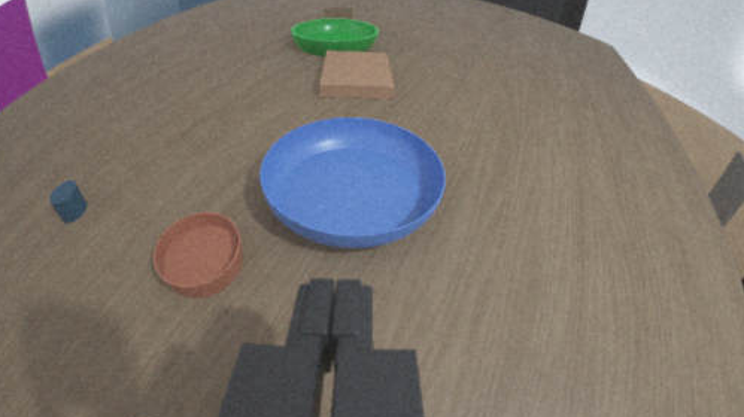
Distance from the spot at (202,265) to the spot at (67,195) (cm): 15.0
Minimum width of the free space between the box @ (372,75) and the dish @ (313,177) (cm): 9.1
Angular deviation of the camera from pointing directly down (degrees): 45
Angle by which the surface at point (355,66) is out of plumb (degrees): 90
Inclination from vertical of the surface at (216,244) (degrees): 90
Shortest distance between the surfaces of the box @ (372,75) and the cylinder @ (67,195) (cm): 26.7
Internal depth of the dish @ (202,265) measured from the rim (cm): 1.1
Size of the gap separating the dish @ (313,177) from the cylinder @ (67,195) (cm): 17.1
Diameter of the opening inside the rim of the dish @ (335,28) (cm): 12.7
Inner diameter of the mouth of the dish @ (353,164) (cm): 13.1
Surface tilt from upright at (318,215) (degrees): 90
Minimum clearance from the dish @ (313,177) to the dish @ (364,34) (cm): 21.2
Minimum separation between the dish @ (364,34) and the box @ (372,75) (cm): 0.9
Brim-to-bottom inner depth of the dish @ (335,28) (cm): 2.2
